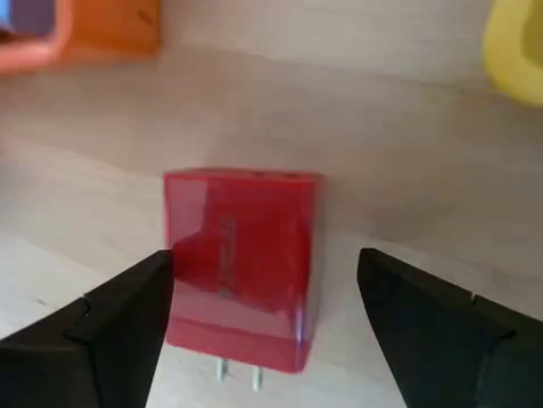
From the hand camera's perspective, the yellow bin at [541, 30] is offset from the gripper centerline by 6.1 cm up.
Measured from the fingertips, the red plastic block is 2.1 cm away.
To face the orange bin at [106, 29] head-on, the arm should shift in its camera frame up.
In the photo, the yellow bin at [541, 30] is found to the right of the gripper.
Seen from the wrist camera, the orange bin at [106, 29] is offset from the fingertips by 4.2 cm to the left.
